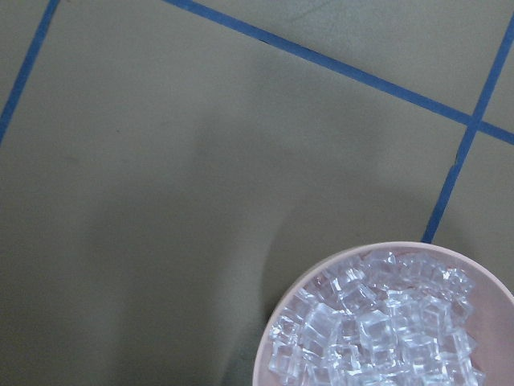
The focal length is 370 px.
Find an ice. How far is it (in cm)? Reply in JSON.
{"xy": [377, 335], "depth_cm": 29.1}
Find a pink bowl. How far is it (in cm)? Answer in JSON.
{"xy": [490, 325], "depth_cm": 29.1}
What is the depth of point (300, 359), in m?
0.303
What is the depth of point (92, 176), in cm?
34.3
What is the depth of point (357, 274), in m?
0.291
